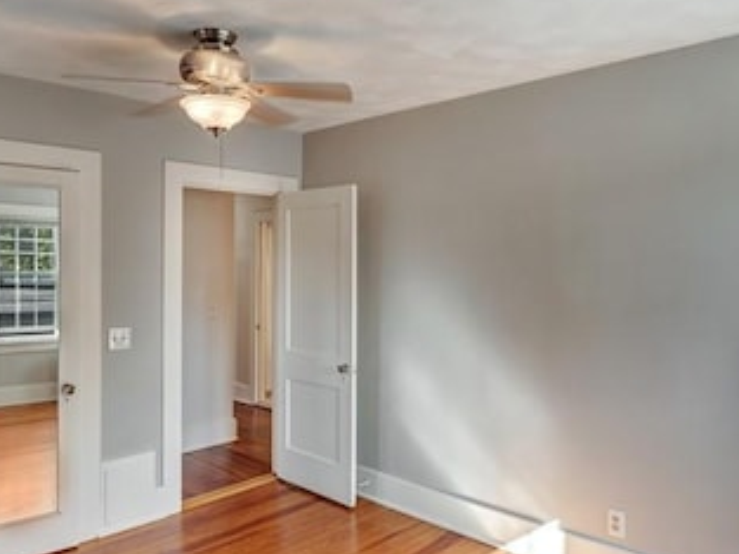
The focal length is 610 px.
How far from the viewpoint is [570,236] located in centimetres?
307

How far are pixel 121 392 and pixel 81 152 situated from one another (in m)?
1.38

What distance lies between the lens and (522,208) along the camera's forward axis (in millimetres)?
3254

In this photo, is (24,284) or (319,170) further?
(319,170)

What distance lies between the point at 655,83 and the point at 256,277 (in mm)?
4454

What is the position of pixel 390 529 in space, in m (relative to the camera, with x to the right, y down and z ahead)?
(0.13, 1.49, 3.55)

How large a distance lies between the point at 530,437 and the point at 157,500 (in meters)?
2.23

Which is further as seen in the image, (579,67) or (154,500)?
(154,500)

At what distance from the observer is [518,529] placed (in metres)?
3.26

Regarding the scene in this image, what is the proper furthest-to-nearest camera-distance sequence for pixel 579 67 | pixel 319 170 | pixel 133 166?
pixel 319 170
pixel 133 166
pixel 579 67

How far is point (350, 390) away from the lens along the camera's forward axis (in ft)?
12.5

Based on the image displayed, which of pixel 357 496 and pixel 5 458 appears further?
pixel 357 496

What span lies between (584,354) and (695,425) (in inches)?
22.8

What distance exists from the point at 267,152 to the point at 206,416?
7.55 ft

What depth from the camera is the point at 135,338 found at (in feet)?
11.8

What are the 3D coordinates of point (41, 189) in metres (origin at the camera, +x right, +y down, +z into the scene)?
(-1.75, -0.46, 3.27)

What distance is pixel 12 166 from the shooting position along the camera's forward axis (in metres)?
3.14

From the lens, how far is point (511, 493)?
330cm

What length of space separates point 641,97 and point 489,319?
1371 mm

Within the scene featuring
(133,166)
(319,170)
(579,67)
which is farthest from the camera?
(319,170)

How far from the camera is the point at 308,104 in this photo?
11.9 feet

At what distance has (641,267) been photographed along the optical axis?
2821mm

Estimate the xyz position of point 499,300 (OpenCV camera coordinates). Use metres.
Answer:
(0.73, 0.13, 3.37)
